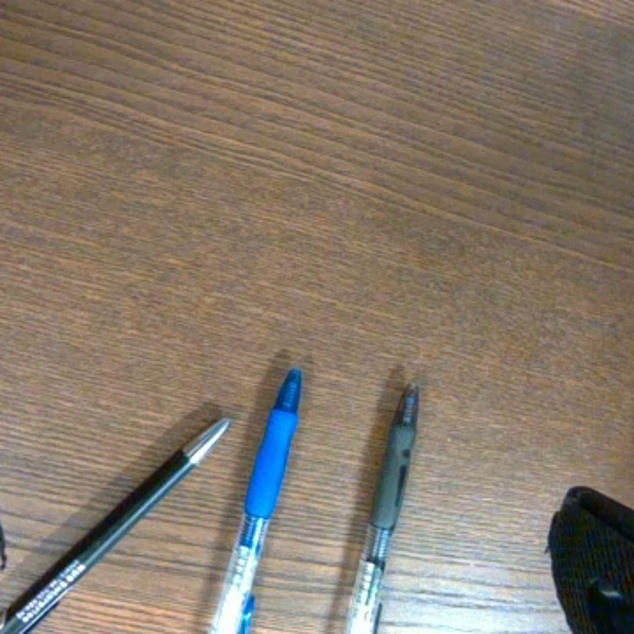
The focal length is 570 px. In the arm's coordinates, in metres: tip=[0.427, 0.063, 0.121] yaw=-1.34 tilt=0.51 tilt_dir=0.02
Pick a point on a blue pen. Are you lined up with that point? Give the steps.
Blue pen: pixel (238, 601)
Spot straight below the gripper: (244, 417)
Offset right in the picture ≈ -0.002 m
Offset up in the picture ≈ -0.069 m
Picture right, in the arm's axes = (cos(yaw), sin(yaw)) = (cos(-1.34), sin(-1.34)) = (0.229, -0.973)
Picture up, in the arm's axes = (-sin(yaw), cos(yaw)) = (0.973, 0.229)
Move = offset right × picture right + offset up × picture up = -0.002 × (0.229, -0.973) + (-0.069) × (0.973, 0.229) = (-0.068, -0.014) m
Target = tip + move = (0.427, 0.063) + (-0.068, -0.014) = (0.359, 0.049) m
Length of the move = √((-0.068)² + (-0.014)²) = 0.069 m
Lined up (within 0.02 m)? 0.069 ≥ 0.02, so no
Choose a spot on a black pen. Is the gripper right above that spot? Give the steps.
Black pen: pixel (34, 604)
Spot straight below the gripper: (244, 417)
Offset right in the picture ≈ -0.076 m
Offset up in the picture ≈ -0.066 m
Picture right, in the arm's axes = (cos(yaw), sin(yaw)) = (cos(-1.34), sin(-1.34)) = (0.229, -0.973)
Picture up, in the arm's axes = (-sin(yaw), cos(yaw)) = (0.973, 0.229)
Move = offset right × picture right + offset up × picture up = -0.076 × (0.229, -0.973) + (-0.066) × (0.973, 0.229) = (-0.082, 0.059) m
Target = tip + move = (0.427, 0.063) + (-0.082, 0.059) = (0.345, 0.122) m
Length of the move = √((-0.082)² + 0.059²) = 0.101 m
Lined up (within 0.02 m)? 0.101 ≥ 0.02, so no
